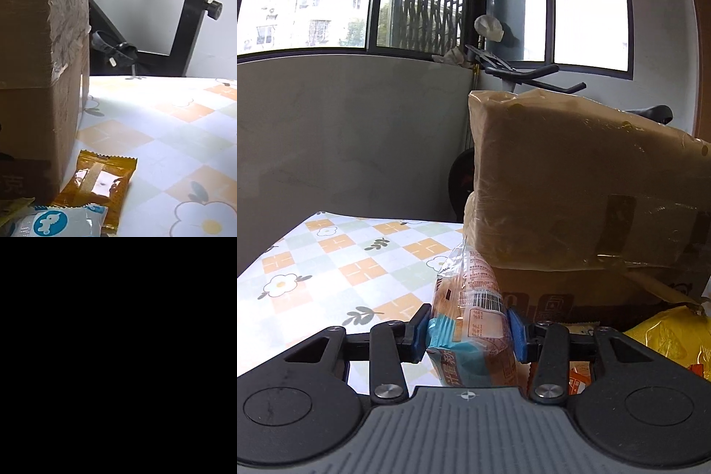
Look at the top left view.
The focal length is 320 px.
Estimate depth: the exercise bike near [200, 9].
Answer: Roughly 87.3 centimeters.
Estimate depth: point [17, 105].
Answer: Roughly 18.0 centimeters.
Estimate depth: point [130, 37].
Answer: Roughly 136.4 centimeters.
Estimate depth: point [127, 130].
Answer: Roughly 31.9 centimeters.
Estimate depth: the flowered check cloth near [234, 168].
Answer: Roughly 26.6 centimeters.
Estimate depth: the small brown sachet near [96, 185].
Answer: Roughly 22.1 centimeters.
